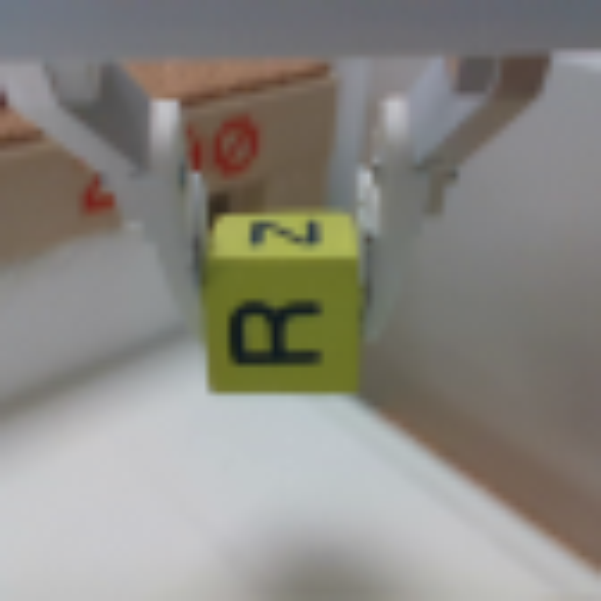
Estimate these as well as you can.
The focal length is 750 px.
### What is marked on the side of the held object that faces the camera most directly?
A dark letter R, turned sideways

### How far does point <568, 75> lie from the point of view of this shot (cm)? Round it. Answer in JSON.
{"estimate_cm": 24}

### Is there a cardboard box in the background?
Yes, there is

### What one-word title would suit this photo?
Gripping

